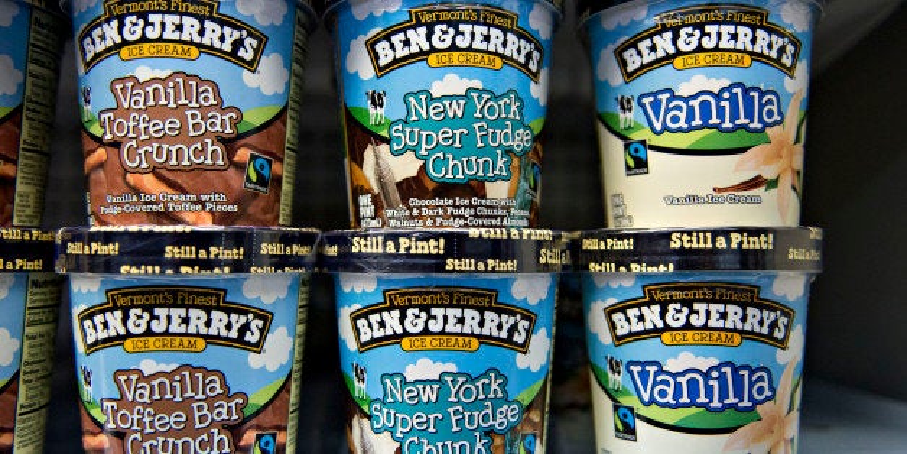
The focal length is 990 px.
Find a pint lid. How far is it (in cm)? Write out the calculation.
Pixel: (184, 249)
Edge pixels: (59, 249), (314, 249)
Apparent size = 314 - 59 = 255 px
Physical size ≈ 9.8 cm
Distance = focal length · physical size / apparent size = 990 · 9.8 / 255 = 38.0 cm
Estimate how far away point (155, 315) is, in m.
0.382
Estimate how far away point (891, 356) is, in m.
0.494
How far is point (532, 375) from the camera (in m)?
0.405
